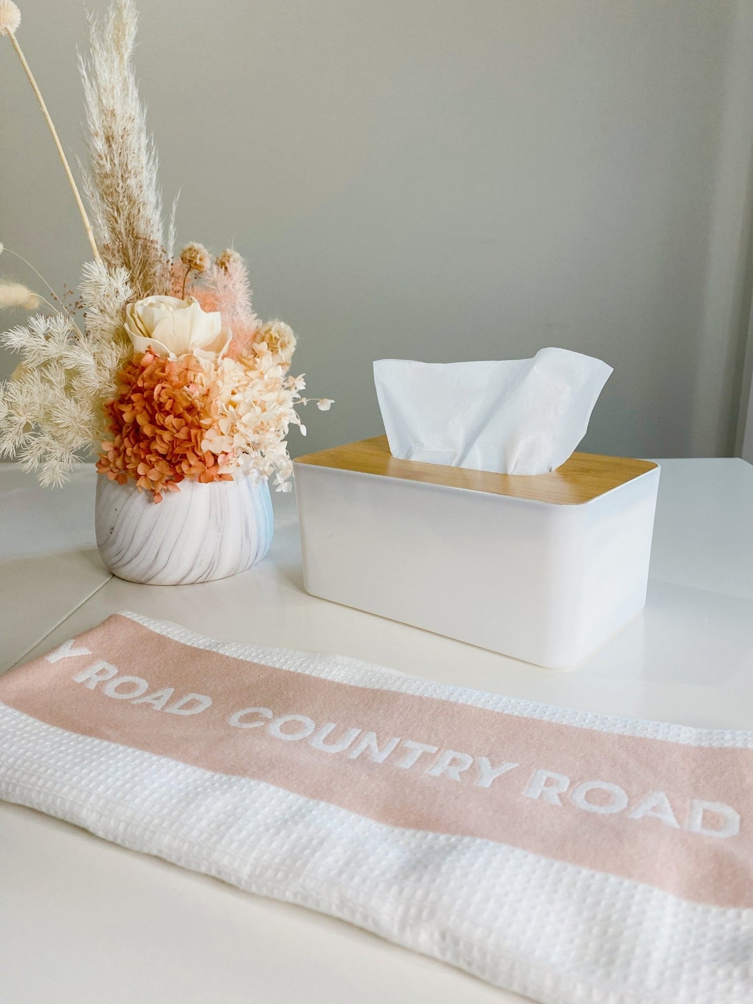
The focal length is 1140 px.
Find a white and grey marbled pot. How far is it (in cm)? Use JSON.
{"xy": [183, 530], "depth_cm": 80.8}
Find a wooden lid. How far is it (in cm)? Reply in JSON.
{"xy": [533, 487], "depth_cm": 67.8}
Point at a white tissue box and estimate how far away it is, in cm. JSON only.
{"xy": [482, 547], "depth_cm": 67.9}
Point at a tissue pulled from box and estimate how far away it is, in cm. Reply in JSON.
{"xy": [490, 409], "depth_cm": 73.6}
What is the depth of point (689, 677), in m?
0.66
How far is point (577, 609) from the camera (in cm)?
66.5
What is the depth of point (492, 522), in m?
0.67
